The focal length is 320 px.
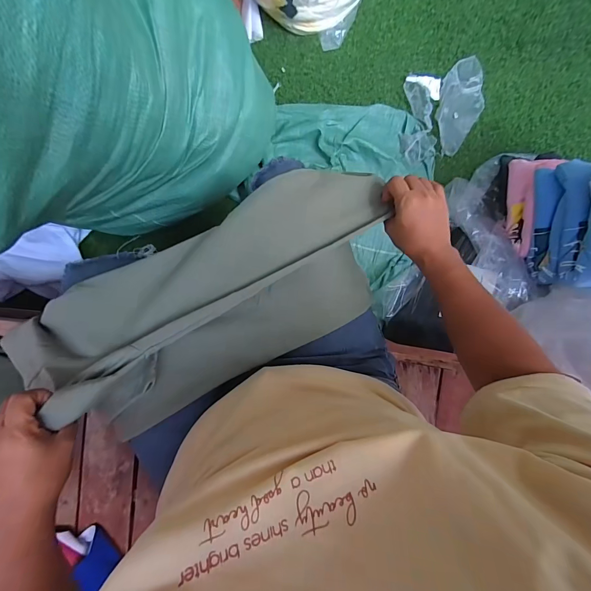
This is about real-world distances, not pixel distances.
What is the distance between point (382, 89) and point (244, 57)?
46.0cm

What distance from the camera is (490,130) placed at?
0.892 m

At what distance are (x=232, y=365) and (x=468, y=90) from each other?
3.191 feet

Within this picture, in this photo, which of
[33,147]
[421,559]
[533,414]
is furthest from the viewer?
[33,147]

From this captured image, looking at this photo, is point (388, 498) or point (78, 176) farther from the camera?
point (78, 176)

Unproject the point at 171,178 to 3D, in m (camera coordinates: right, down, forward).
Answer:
(-0.221, -0.209, 0.565)

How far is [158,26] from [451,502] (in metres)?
0.590

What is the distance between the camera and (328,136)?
0.796 m

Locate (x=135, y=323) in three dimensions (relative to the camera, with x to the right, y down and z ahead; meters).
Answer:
(-0.187, 0.033, 0.371)

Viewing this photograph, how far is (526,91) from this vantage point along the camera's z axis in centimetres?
89.7

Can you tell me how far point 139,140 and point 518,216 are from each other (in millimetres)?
885

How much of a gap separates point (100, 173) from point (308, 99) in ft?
1.973

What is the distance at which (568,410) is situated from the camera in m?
0.242

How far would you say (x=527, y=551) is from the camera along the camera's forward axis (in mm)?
140

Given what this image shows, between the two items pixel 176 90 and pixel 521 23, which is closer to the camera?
pixel 176 90

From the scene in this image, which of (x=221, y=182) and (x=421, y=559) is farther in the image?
(x=221, y=182)

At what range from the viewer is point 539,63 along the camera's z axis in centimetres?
89.0

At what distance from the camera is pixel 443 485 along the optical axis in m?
0.175

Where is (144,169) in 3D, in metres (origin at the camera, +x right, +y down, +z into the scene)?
(-0.237, -0.198, 0.498)

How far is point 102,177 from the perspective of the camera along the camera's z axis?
43.4 centimetres

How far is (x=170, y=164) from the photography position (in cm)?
53.3

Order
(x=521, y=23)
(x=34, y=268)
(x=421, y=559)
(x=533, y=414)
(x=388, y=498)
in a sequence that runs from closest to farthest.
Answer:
(x=421, y=559)
(x=388, y=498)
(x=533, y=414)
(x=34, y=268)
(x=521, y=23)

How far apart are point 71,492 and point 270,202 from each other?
0.552m
